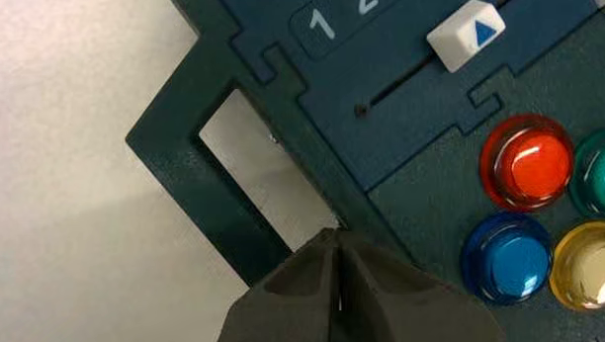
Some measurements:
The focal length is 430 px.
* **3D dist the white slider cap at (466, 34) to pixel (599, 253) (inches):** 3.4
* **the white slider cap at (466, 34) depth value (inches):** 4.7
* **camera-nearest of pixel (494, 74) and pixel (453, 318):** pixel (453, 318)
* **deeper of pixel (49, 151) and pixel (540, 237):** pixel (49, 151)
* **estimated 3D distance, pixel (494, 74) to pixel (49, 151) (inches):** 7.7
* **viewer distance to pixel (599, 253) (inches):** 5.4
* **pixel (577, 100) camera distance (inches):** 5.5
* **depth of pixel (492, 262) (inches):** 5.3
